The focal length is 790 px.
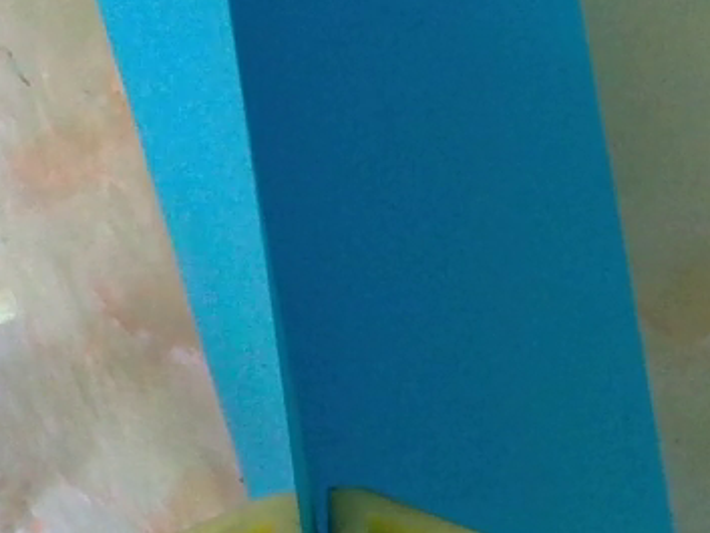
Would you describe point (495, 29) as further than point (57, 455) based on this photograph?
No

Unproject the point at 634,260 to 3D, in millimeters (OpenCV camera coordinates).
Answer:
(29, -1, 82)

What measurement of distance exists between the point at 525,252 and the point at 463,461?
0.99 inches

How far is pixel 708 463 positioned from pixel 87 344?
18.2 cm

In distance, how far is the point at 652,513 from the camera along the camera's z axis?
0.09 meters

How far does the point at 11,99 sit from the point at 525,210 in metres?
0.16

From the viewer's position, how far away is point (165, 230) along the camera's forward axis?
0.524 ft

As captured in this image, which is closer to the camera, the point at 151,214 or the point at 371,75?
the point at 371,75

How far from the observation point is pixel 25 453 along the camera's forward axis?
351mm

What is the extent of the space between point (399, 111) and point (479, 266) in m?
0.02

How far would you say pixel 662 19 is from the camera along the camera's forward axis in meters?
0.07

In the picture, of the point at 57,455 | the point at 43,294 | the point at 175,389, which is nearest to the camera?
the point at 175,389

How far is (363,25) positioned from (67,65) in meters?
0.11

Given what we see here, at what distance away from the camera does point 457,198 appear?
82 millimetres

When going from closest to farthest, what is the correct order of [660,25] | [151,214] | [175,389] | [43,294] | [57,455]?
1. [660,25]
2. [151,214]
3. [175,389]
4. [43,294]
5. [57,455]

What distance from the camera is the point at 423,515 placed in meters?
0.08

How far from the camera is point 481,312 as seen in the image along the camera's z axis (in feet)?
0.28

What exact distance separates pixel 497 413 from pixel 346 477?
19 millimetres

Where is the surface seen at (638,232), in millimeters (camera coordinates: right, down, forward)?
(29, -4, 81)

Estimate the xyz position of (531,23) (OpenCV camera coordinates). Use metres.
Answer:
(0.017, -0.023, 0.075)

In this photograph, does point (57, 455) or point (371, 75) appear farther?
point (57, 455)

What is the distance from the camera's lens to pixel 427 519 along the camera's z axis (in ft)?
0.27

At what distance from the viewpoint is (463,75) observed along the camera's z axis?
78 mm
